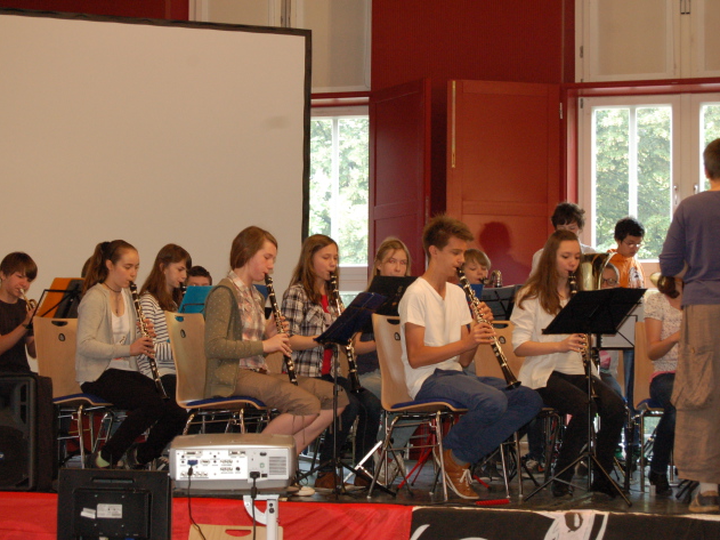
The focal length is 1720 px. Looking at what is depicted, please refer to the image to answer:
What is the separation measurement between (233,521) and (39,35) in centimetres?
698

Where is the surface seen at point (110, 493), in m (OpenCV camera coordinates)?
(-0.84, 0.75, 5.75)

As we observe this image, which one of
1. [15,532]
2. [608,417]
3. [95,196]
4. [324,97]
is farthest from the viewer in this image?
[324,97]

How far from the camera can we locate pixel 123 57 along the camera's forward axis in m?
12.8

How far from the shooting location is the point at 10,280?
954cm

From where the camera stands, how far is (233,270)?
318 inches

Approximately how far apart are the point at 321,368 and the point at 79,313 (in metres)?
1.27

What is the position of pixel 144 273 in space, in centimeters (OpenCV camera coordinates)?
(-158, 3, 1256)

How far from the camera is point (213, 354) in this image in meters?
7.49

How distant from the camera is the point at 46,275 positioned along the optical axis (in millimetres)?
12197

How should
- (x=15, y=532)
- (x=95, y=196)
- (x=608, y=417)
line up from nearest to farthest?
1. (x=15, y=532)
2. (x=608, y=417)
3. (x=95, y=196)

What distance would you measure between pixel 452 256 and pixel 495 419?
858 millimetres

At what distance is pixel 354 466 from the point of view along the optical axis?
869 centimetres

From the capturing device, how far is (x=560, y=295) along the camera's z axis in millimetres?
8397

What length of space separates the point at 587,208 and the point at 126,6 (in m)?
4.33

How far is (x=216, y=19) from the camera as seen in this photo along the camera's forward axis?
52.2 feet

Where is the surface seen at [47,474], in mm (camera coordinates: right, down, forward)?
(-1307, 854, 7172)

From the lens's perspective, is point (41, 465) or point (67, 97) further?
point (67, 97)

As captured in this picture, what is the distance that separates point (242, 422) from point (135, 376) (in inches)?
45.8

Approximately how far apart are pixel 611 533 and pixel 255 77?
7625mm

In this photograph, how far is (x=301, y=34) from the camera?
13247 mm

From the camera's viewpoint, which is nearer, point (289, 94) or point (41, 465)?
point (41, 465)

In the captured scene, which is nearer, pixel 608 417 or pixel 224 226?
pixel 608 417
